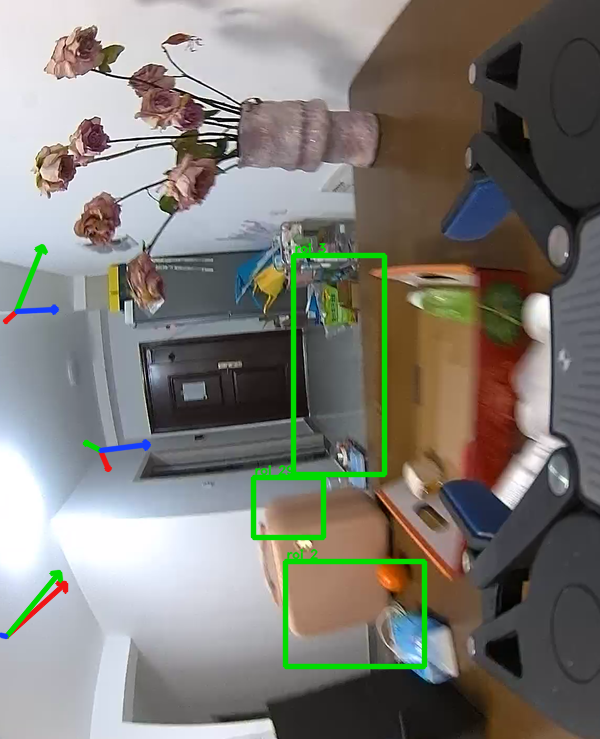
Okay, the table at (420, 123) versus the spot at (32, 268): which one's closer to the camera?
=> The table at (420, 123)
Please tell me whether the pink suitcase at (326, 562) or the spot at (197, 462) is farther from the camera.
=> The spot at (197, 462)
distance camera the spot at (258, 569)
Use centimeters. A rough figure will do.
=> About 291 centimeters
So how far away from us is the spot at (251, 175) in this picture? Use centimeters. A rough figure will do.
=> About 136 centimeters
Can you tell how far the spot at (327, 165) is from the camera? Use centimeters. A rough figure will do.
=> About 129 centimeters
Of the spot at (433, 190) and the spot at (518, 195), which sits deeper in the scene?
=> The spot at (433, 190)
